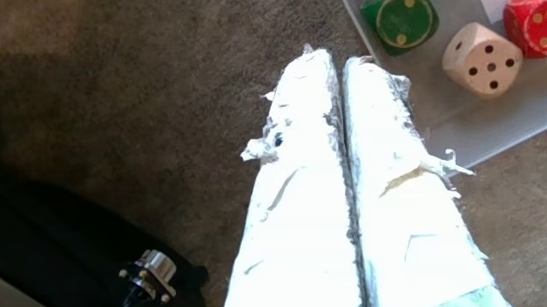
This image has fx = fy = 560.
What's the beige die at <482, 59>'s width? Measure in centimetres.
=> 6.1
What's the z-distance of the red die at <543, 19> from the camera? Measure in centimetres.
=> 44.7
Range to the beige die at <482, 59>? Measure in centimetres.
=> 45.5
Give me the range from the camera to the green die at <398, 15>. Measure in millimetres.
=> 445
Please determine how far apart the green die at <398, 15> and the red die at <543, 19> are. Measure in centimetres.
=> 11.7
